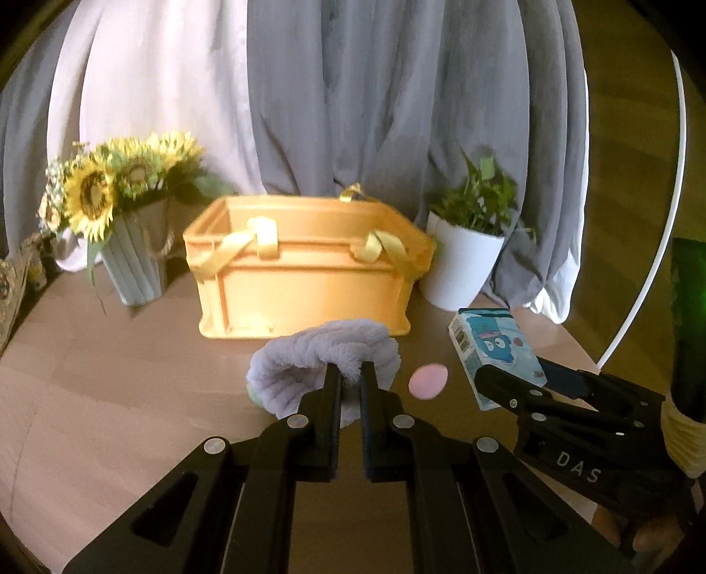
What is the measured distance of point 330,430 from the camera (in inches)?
2.87

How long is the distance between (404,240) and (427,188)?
252 millimetres

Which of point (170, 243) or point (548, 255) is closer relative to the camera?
point (170, 243)

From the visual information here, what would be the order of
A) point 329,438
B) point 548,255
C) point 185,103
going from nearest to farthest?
point 329,438
point 185,103
point 548,255

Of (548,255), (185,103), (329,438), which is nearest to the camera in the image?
(329,438)

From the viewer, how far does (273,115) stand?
1.236 ft

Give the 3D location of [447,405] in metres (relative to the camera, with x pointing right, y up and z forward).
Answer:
(0.114, -0.123, 0.288)

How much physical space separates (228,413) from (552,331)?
587 millimetres

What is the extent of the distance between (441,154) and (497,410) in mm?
474

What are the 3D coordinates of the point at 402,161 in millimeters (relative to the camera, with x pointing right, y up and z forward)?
(89, 236, 412)

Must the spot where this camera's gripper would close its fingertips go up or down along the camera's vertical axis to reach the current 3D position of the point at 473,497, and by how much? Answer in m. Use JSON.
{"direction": "down", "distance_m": 0.017}

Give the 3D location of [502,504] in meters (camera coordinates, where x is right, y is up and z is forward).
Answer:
(0.034, -0.045, 0.040)

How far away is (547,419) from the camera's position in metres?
0.086

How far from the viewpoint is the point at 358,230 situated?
451mm

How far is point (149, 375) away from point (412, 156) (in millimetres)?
506

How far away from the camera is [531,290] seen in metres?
0.464

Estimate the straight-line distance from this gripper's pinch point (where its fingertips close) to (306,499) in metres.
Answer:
0.148

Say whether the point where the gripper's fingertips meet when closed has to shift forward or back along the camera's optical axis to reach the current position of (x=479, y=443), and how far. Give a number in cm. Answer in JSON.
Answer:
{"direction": "back", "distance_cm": 6.8}

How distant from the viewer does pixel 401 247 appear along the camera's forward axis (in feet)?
0.901

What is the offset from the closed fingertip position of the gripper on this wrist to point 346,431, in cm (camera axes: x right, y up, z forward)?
(-0.4, -9.6, 11.8)

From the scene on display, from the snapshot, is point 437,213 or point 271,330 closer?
point 271,330

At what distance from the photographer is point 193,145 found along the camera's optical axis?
1.008 ft

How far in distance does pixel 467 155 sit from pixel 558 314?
39.6 cm

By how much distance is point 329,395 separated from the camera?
8.9cm

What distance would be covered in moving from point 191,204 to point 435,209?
43.2cm

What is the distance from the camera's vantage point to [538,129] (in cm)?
32.8

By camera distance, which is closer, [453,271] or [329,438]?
[329,438]
